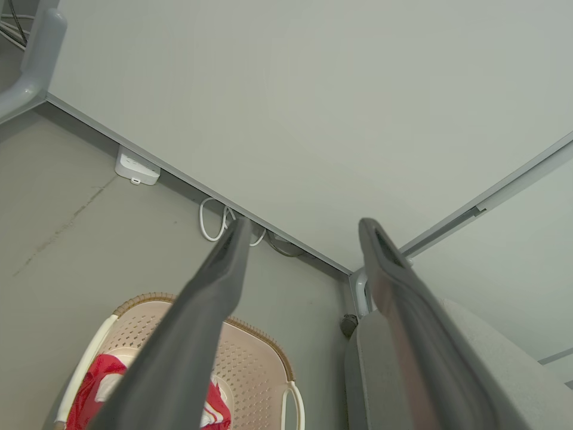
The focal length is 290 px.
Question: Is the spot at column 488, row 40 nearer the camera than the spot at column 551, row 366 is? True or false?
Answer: true

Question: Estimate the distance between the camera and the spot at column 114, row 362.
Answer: 0.445 metres

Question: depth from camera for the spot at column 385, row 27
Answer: 0.499 metres

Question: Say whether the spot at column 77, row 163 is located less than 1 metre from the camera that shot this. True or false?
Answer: true

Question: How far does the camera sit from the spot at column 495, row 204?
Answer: 0.737 metres

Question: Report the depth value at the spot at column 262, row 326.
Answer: 0.697 metres

